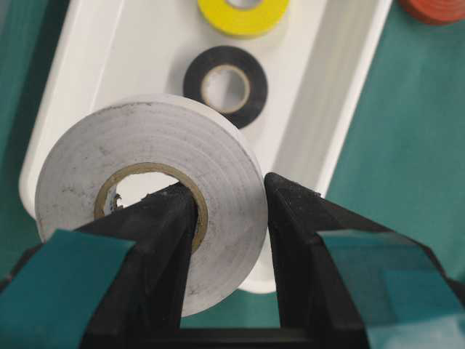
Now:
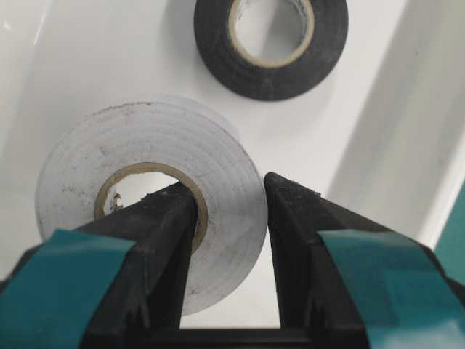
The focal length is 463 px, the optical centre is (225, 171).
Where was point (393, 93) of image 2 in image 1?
[301, 122]
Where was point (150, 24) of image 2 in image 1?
[158, 91]
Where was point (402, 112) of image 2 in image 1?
[306, 133]
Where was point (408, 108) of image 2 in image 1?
[309, 130]
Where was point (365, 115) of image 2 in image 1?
[286, 135]
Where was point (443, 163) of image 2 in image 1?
[322, 161]
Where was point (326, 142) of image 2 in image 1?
[264, 153]
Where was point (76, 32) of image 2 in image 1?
[115, 98]
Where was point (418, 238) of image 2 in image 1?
moved
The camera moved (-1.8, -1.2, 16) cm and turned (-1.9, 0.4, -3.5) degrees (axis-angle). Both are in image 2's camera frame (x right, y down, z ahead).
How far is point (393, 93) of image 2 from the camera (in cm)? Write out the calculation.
In image 1: (301, 122)
Lens distortion: small
Corrected for the turn = (301, 122) rotated by (1.9, -0.4, 3.5) degrees = (301, 111)
Disparity in x = 301 − 393 = -92 px
Pixels from centre = 301 − 225 = 76 px
Depth = (focal length × move right − pixels from centre × move ahead) / disparity = (463 × (-1.8) − 76 × 16) / (-92) = (-833.4 − 1216) / (-92) = -2049.4 / (-92) = 22.3 cm
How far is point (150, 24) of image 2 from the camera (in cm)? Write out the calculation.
In image 1: (158, 91)
Lens distortion: small
Corrected for the turn = (158, 91) rotated by (1.9, -0.4, 3.5) degrees = (160, 71)
Disparity in y = 71 − 24 = 47 px
Pixels from centre = 71 − 171 = -100 px
Depth = (focal length × move down − pixels from centre × move ahead) / disparity = (463 × (-1.2) − (-100) × 16) / 47 = (-555.6 − (-1600)) / 47 = 1044.4 / 47 = 22.2 cm
